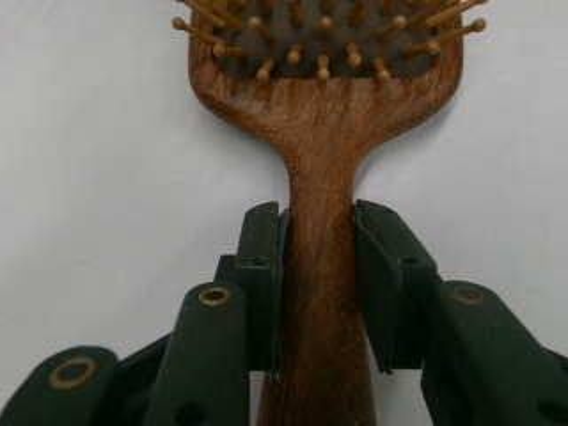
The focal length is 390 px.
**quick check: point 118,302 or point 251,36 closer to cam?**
Point 251,36

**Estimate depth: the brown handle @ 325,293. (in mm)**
85 mm

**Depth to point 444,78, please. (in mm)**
95 mm

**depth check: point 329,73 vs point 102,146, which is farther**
Point 102,146

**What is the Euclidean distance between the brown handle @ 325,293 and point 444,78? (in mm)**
60 mm

